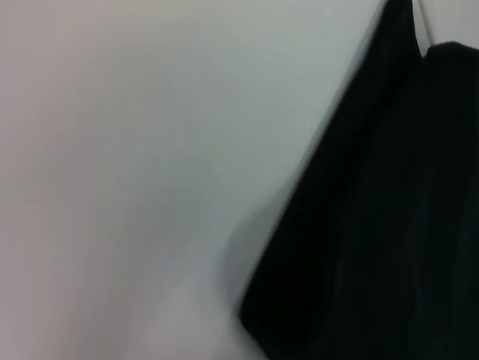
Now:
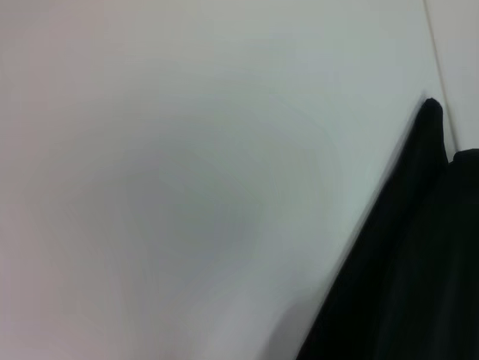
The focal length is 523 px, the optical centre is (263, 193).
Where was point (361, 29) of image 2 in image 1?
out of view
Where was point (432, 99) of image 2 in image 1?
out of view
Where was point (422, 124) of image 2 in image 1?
[390, 14]
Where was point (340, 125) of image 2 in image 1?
[298, 13]
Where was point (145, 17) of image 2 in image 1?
out of view
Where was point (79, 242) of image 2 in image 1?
out of view
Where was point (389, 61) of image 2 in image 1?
out of view
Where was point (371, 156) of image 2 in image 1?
[336, 48]
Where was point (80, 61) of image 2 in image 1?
out of view
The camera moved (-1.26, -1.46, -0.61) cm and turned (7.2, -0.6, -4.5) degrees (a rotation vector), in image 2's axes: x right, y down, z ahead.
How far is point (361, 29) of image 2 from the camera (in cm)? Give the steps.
Same point in image 1: out of view, so can't triangulate
Depth by eye ~ 23.9 cm
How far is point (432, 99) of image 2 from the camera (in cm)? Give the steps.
Same point in image 1: out of view, so can't triangulate
Depth by eye ~ 30.0 cm
